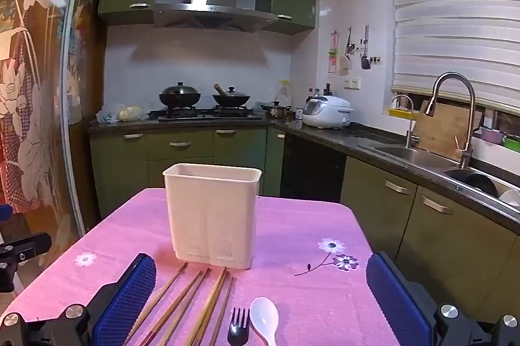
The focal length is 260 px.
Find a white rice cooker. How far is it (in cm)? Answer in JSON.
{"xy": [326, 111], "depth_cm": 152.0}
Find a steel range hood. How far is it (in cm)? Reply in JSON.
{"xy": [214, 7], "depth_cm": 150.0}
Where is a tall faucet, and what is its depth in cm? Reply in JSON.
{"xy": [472, 111], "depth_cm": 81.8}
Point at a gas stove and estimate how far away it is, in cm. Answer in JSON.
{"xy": [203, 113], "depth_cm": 188.0}
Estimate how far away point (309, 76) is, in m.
2.08
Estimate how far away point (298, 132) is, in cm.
148.5
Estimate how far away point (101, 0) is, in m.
1.23
